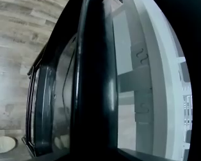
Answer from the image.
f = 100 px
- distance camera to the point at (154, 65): 16.8 centimetres
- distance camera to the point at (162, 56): 16.1 centimetres
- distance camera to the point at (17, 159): 38.5 centimetres
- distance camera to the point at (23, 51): 63.4 centimetres
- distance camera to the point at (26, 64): 63.2 centimetres
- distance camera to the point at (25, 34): 66.5 centimetres
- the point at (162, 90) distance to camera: 14.7 centimetres
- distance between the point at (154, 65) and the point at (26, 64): 80.3 centimetres
